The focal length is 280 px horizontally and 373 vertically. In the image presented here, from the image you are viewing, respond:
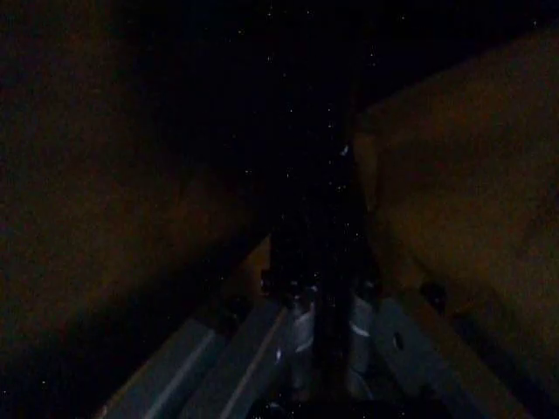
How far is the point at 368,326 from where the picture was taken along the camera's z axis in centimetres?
9.0

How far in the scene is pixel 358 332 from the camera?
3.60 inches

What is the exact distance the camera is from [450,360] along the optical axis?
6.3cm

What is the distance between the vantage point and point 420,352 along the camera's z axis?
2.78 inches

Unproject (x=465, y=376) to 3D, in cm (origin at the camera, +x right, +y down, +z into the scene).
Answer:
(4.1, 2.6, 6.0)

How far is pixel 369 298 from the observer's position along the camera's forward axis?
8.8 centimetres

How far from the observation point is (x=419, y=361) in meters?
0.07

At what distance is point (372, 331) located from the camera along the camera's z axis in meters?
0.09

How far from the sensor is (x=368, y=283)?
3.57 inches

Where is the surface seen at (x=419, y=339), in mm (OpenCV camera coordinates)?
(36, 24, 71)

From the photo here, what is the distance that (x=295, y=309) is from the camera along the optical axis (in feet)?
0.29

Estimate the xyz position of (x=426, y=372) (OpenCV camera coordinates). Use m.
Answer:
(0.037, 0.029, 0.069)
